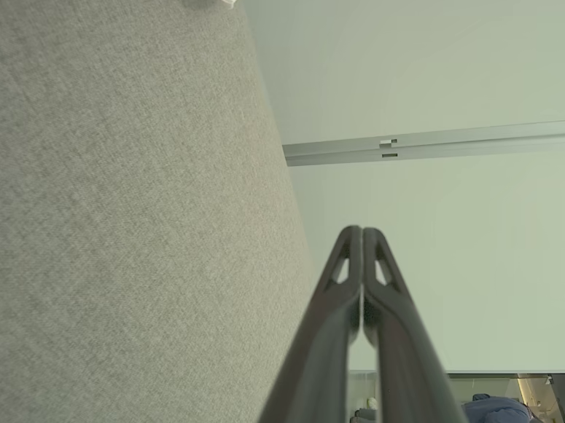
- The spot at pixel (401, 114) — depth? Tell me briefly.
- In this image, the depth of the spot at pixel (401, 114) is roughly 66.1 cm.
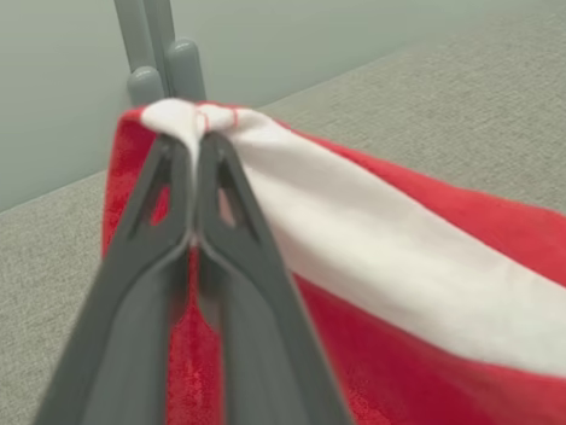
- The spot at pixel (220, 94) — depth? Tell me briefly.
- In this image, the depth of the spot at pixel (220, 94) is roughly 70.2 cm.
